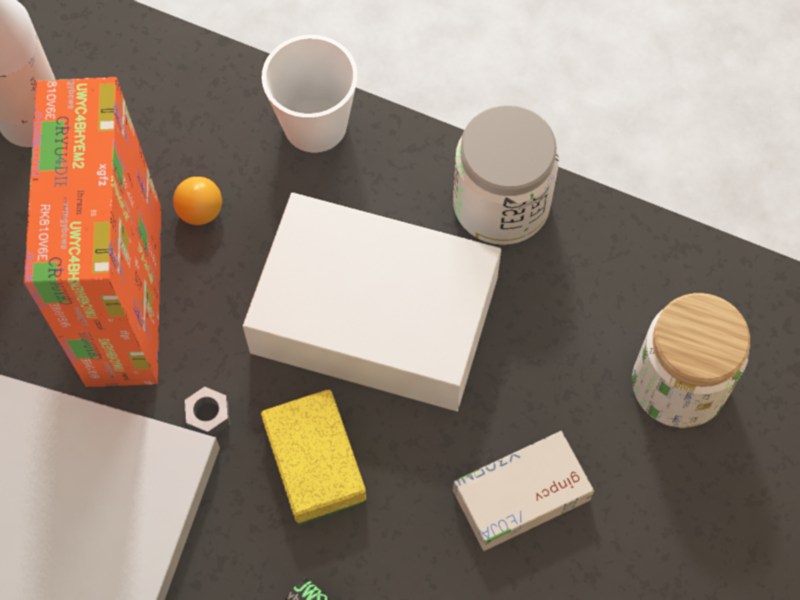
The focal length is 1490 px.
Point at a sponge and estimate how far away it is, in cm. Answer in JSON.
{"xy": [314, 457], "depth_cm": 113.5}
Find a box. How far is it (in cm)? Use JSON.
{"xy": [372, 301], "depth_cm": 115.5}
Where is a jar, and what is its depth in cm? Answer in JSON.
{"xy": [505, 174], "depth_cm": 115.2}
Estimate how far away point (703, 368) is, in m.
1.084
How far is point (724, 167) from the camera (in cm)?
203.0
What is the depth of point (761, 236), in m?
1.989
